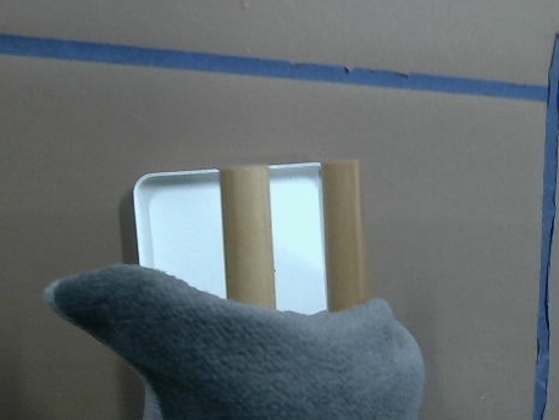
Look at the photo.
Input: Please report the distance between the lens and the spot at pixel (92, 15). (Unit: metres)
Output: about 0.286 m
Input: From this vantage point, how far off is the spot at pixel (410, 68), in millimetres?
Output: about 325 mm
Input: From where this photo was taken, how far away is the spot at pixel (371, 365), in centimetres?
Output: about 18.0 cm
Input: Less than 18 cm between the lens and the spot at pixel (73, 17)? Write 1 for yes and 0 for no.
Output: 0
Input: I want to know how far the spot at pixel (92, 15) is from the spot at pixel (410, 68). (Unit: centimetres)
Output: about 17.4 cm
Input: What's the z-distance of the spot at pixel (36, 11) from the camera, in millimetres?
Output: about 280 mm
